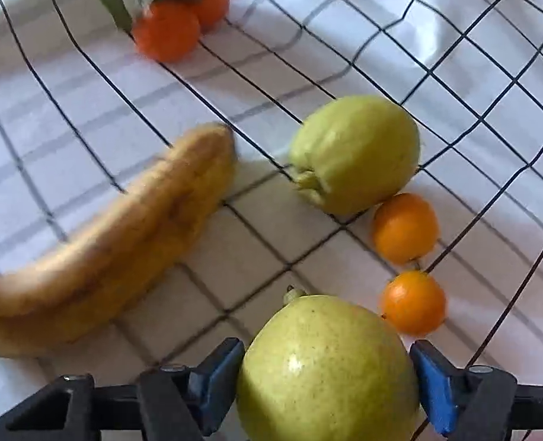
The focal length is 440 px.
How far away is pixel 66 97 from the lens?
0.842ft

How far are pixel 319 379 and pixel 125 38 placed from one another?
0.959ft

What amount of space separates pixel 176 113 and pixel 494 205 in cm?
20.6

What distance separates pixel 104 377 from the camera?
16.4 cm

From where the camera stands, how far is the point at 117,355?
0.560 feet

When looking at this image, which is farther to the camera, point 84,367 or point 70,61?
point 70,61

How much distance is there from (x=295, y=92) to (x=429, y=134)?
9.6cm

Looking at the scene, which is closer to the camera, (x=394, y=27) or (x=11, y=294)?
(x=11, y=294)

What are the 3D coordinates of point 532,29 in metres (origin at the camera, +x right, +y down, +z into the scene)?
(0.188, -0.146, 0.267)

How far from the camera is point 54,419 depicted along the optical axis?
72 millimetres

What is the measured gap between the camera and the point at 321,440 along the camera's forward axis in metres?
0.096

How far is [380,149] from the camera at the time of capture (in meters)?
0.195

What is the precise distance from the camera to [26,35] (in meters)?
0.280

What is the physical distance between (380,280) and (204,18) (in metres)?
0.217

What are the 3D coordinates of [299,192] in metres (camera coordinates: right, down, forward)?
(0.015, -0.015, 0.236)

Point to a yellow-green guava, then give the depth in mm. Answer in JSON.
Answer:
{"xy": [326, 395], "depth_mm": 99}

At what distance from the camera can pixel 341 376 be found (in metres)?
0.101
